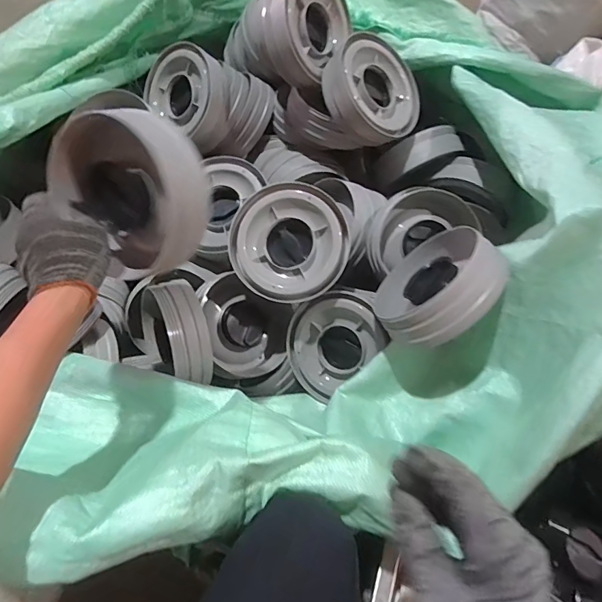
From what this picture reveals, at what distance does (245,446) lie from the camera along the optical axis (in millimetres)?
458

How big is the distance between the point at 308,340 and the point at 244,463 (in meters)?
0.26

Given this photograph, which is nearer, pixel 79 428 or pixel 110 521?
pixel 110 521

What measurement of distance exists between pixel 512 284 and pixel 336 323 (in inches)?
9.18

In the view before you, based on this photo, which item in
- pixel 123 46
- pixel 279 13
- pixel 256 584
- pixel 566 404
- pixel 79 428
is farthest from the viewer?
pixel 123 46

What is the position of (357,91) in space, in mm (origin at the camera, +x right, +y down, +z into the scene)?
(81, -297, 645)

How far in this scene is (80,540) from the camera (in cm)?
36.4

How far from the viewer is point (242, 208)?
61.5 centimetres

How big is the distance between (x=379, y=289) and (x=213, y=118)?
39.3 cm

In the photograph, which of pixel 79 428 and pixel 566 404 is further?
pixel 79 428

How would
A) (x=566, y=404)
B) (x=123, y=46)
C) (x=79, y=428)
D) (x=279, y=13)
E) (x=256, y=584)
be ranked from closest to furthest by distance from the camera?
(x=256, y=584) → (x=566, y=404) → (x=79, y=428) → (x=279, y=13) → (x=123, y=46)

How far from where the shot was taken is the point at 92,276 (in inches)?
16.18

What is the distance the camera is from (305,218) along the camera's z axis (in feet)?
2.00

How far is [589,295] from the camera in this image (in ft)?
1.54

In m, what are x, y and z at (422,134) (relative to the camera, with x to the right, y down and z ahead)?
(0.191, -0.262, 0.717)

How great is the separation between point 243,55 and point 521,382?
0.72 meters

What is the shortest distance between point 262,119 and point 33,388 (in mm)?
574

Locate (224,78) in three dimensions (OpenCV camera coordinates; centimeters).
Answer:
(-12.2, -35.8, 72.8)

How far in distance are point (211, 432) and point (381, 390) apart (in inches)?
9.10

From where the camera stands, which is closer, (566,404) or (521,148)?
(566,404)

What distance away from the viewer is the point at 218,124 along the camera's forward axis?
0.74 meters

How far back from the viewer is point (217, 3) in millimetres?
841

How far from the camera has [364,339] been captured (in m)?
0.62
